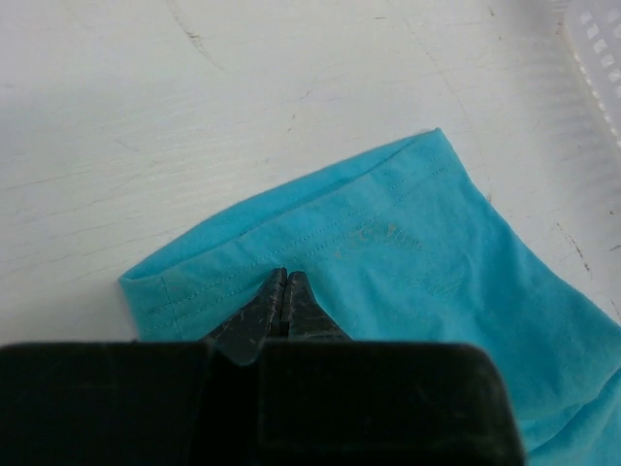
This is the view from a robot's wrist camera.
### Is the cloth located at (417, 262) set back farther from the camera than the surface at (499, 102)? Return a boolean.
False

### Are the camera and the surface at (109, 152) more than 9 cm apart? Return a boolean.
True

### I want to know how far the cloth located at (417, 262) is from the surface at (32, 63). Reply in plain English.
Looks like 17.5 cm.

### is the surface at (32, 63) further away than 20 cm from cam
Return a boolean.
False

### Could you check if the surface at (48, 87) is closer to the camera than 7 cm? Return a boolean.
False

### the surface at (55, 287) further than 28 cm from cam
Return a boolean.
False

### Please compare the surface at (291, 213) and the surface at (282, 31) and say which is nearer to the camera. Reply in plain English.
Closer: the surface at (291, 213)

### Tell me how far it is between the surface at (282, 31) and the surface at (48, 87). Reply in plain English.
approx 10.5 cm

